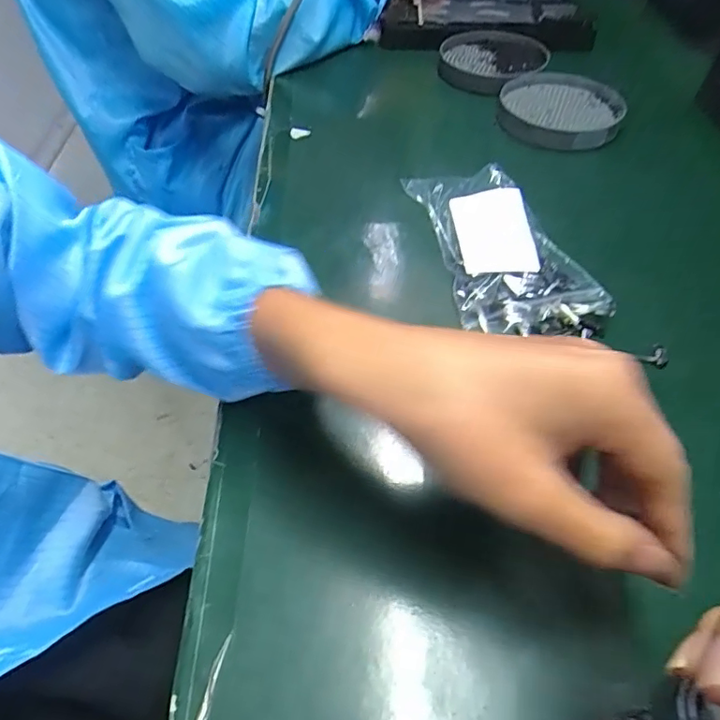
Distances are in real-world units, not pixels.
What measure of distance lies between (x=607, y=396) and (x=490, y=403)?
39mm

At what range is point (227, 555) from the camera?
9.63 inches

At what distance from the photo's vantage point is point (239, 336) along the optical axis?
23.8cm

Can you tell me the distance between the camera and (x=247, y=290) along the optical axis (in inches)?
9.39

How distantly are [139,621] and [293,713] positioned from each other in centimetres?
12.9

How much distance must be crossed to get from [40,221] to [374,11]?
53.8 centimetres

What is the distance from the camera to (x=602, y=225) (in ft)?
1.793

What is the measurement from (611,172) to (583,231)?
0.076 m

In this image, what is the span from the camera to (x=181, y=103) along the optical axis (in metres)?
0.672

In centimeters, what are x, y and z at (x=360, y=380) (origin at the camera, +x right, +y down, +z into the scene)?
(0.0, 0.8, 19.4)

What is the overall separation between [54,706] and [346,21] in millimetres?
666

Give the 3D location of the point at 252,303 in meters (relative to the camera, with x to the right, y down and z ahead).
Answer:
(-0.048, -0.025, 0.235)

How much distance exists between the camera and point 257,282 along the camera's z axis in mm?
241

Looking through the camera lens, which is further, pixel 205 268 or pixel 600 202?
pixel 600 202

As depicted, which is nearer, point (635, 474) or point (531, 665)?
point (635, 474)

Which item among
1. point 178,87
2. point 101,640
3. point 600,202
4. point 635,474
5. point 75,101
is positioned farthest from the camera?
point 75,101

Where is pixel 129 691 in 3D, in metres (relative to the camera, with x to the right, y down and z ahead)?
(-0.118, 0.170, 0.271)

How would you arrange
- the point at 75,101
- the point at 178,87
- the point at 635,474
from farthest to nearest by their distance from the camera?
the point at 75,101 > the point at 178,87 > the point at 635,474

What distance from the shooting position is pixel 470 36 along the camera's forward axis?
0.601 meters

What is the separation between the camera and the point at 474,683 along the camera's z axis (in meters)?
0.262

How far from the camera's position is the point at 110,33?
610mm

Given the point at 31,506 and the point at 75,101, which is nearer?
the point at 31,506

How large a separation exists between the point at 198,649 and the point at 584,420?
0.178 m
